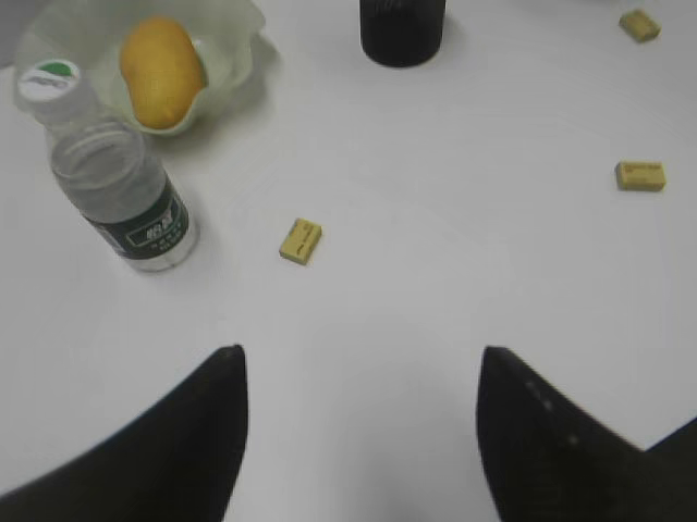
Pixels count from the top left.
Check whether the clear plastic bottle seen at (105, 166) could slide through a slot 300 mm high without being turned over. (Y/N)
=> Y
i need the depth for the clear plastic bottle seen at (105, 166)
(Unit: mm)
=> about 315 mm
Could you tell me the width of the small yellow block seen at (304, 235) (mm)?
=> about 22 mm
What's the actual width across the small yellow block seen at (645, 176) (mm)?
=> about 22 mm
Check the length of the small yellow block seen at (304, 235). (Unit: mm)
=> about 34 mm
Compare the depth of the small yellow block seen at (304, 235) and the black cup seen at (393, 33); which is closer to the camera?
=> the small yellow block
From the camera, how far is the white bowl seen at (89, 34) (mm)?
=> about 502 mm
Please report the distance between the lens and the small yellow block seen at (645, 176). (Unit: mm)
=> about 414 mm
